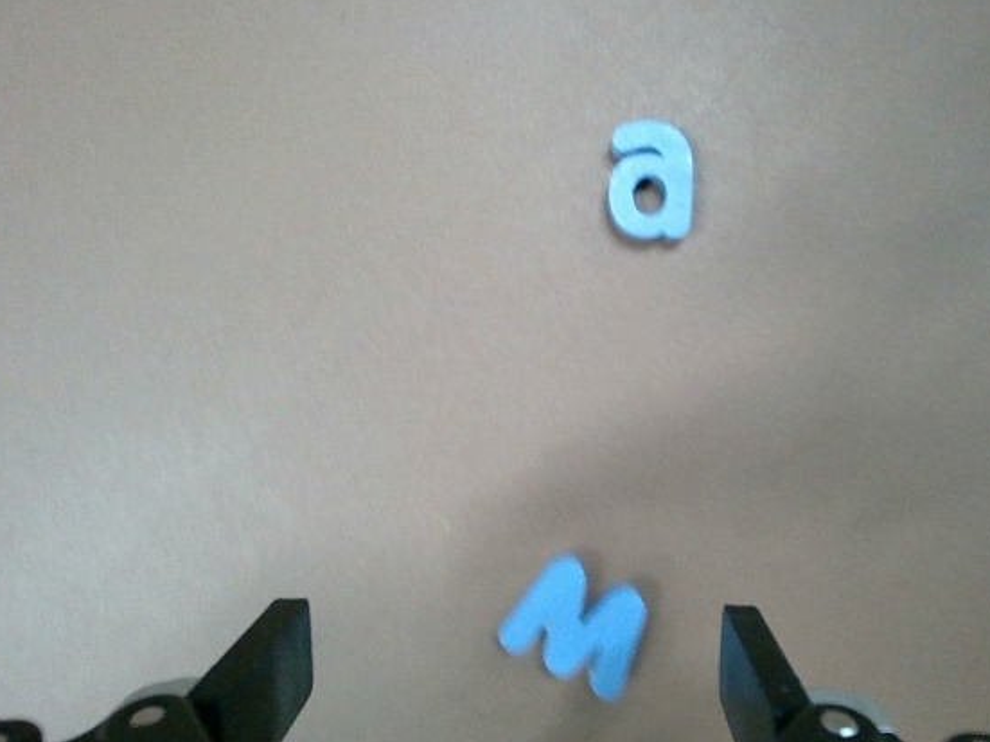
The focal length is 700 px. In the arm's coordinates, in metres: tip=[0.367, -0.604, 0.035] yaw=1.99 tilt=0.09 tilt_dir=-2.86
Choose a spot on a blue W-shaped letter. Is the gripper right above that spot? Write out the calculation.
Blue W-shaped letter: pixel (601, 638)
Where the gripper would land: (523, 592)
Offset right in the picture ≈ 0.023 m
Offset up in the picture ≈ -0.013 m
Picture right, in the arm's axes = (cos(yaw), sin(yaw)) = (cos(1.99), sin(1.99)) = (-0.407, 0.913)
Picture up, in the arm's axes = (-sin(yaw), cos(yaw)) = (-0.913, -0.407)
Move = offset right · picture right + offset up · picture up = 0.023 · (-0.407, 0.913) + (-0.013) · (-0.913, -0.407) = (0.003, 0.026) m
Target = tip + move = (0.367, -0.604) + (0.003, 0.026) = (0.370, -0.578) m
Distance to move = √(0.003² + 0.026²) = 0.026 m
Lined up (within 0.02 m)? 0.026 ≥ 0.02, so no
